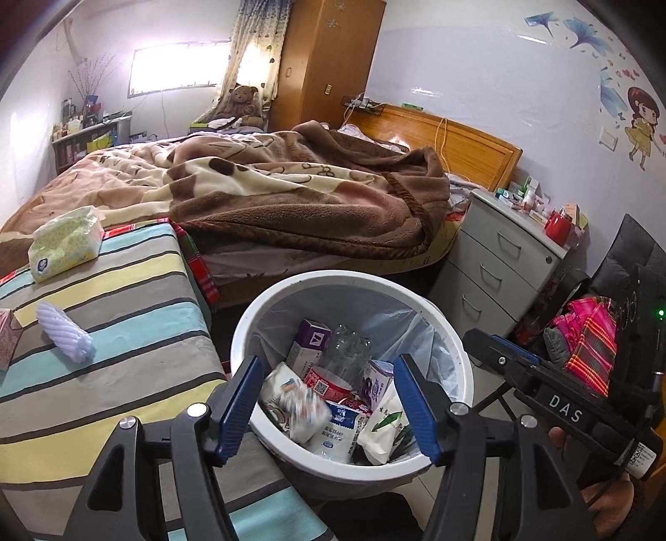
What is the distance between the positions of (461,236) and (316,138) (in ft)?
2.300

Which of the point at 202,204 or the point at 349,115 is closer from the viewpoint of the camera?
the point at 202,204

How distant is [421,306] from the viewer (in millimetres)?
296

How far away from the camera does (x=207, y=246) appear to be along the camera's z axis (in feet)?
1.453

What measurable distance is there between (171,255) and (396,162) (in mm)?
854

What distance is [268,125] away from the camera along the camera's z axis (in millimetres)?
2116

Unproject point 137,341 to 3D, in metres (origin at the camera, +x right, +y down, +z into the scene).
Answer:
(-0.182, 0.047, 0.188)

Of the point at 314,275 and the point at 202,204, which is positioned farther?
the point at 202,204

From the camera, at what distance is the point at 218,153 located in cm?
68.4

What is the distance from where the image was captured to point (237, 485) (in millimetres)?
127

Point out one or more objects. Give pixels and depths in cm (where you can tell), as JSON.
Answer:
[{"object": "white trash bin", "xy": [458, 374], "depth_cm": 23.3}, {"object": "purple box", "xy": [308, 345], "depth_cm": 31.0}, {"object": "green tissue pack", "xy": [67, 243]}, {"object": "clear bottle", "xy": [346, 354]}, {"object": "brown blanket", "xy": [291, 199]}, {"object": "white-lilac ribbed roll", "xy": [65, 336]}]

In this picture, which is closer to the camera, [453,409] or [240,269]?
[453,409]

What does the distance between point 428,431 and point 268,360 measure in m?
0.244

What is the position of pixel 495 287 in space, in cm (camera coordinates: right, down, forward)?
(57.1, -1.7, 75.4)

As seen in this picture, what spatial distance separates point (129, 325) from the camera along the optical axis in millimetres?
198

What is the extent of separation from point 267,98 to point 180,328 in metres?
2.556

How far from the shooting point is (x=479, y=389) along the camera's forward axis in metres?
0.787

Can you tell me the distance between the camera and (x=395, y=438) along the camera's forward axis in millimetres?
196
